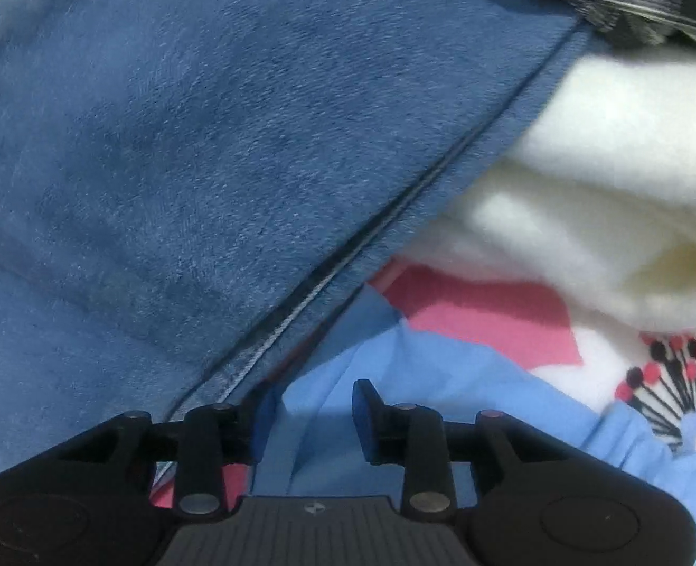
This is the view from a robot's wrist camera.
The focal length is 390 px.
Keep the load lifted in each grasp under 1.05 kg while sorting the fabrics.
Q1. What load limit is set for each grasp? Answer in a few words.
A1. Under 1.05 kg

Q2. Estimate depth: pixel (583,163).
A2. 9.3 cm

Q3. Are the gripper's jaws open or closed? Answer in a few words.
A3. They are open

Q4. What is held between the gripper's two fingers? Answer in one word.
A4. Nothing

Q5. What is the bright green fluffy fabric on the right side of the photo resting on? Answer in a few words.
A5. The fluffy fabric is white, not green

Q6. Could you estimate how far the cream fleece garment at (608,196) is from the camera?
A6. 10.1 cm

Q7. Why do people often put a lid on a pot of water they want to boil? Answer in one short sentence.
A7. The lid traps heat so the water boils faster.

